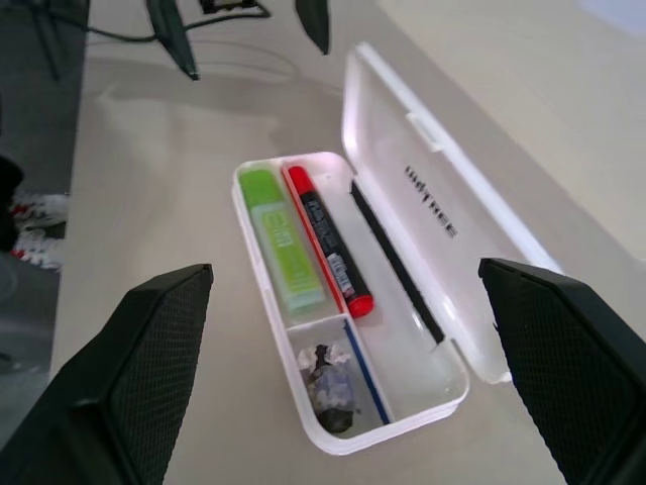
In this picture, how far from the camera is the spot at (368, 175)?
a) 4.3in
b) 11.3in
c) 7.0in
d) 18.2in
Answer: b
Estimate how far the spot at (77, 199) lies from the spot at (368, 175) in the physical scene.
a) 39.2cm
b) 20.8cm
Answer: b
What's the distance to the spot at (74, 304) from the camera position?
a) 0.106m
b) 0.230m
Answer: b
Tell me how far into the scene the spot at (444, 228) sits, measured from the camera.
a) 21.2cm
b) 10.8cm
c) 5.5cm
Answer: a
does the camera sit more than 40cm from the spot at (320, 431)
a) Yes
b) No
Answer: b
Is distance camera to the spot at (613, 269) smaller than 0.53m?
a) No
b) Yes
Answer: b
